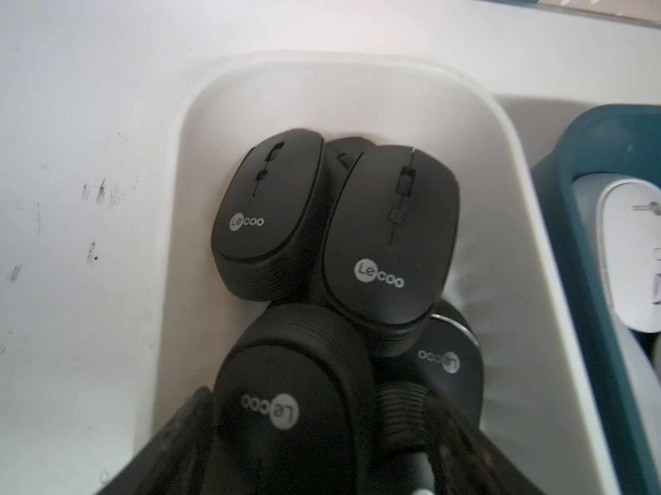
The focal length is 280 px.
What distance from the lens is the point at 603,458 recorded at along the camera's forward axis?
0.105m

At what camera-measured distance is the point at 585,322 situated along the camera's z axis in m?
0.123

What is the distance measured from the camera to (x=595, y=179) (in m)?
0.192

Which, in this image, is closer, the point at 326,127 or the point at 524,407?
the point at 524,407

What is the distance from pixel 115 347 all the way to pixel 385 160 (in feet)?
0.568

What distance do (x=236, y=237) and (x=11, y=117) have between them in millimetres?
190

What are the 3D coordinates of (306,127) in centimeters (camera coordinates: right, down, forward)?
(-1.5, -6.9, 17.0)

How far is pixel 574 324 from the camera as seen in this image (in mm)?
127

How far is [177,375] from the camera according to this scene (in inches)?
4.09

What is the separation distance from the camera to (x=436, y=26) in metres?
0.250

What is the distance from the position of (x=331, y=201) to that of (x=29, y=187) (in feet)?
0.626

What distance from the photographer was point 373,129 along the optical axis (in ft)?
0.577

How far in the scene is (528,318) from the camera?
0.128 m

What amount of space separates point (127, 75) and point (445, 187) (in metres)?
0.232

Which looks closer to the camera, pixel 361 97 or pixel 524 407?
pixel 524 407

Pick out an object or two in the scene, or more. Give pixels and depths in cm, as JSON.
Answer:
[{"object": "smooth white plastic tub", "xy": [309, 102], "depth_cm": 15.7}]

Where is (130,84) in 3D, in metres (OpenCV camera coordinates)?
(-0.146, -0.112, 0.193)
